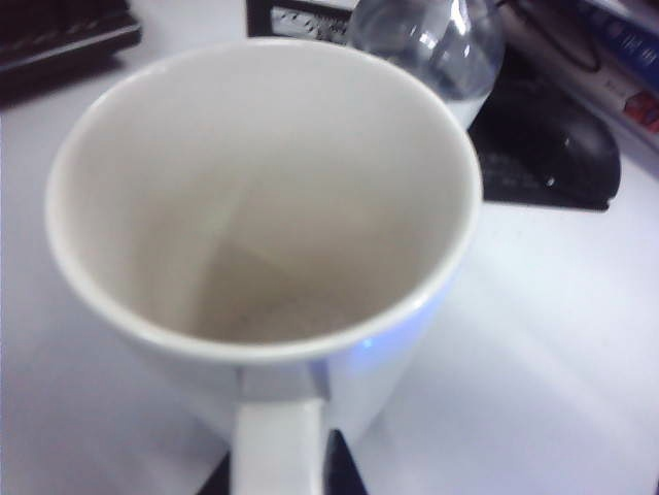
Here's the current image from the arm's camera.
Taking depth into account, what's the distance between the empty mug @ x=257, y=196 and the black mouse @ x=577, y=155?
26.2 centimeters.
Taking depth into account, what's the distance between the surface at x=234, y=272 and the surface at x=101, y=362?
6.6 centimeters.
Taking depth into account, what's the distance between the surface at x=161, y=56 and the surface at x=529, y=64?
29.6 centimeters.
